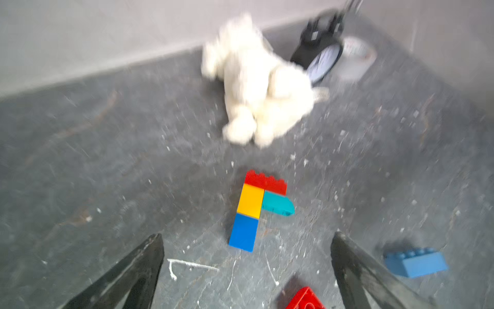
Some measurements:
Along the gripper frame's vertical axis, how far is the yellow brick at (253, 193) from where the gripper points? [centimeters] down by 8.0 cm
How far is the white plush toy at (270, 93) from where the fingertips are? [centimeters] 19.7 cm
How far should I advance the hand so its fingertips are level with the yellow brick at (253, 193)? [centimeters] 13.2 cm
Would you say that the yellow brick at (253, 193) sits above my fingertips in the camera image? yep
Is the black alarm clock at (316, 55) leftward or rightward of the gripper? right
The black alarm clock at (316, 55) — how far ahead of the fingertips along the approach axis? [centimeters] 28.9 cm
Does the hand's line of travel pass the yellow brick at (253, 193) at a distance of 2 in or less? nope
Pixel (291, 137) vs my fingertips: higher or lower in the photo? higher
